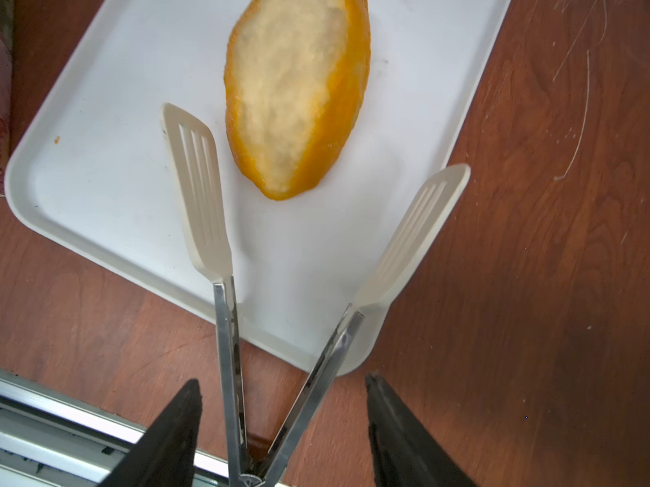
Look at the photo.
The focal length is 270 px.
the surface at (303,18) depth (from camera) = 14.8 cm
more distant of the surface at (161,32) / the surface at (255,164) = The surface at (161,32)
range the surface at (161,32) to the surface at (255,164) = 13.5 cm
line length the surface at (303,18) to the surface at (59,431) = 28.7 cm
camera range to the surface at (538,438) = 22.8 cm
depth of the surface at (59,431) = 16.2 cm
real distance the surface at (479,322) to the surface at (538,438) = 8.8 cm
